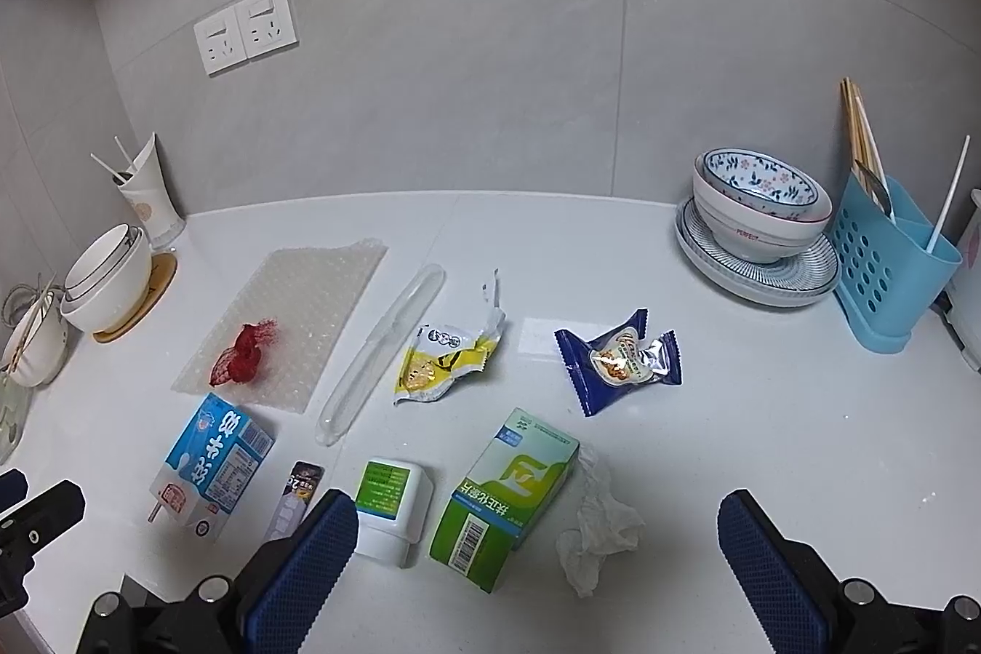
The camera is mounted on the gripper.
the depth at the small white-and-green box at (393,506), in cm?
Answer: It's roughly 25.8 centimetres from the lens.
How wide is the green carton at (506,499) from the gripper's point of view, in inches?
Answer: 2.0 inches or so.
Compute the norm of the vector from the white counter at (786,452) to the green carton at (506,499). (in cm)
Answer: Close to 22.4 centimetres.
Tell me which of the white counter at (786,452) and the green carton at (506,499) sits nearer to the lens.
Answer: It looks like the green carton is nearer.
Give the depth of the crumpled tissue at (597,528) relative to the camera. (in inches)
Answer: It's 10.8 inches away.
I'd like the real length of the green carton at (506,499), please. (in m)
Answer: It's about 0.109 metres long.
